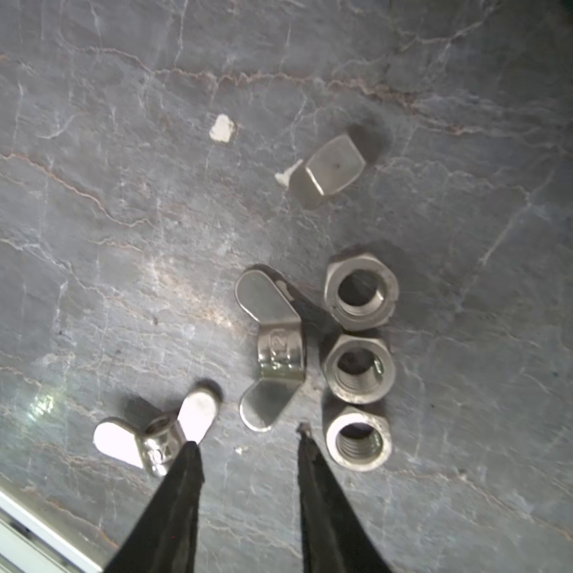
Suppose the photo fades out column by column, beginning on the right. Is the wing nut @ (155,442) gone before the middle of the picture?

No.

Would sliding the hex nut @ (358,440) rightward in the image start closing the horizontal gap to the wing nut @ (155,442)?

No.

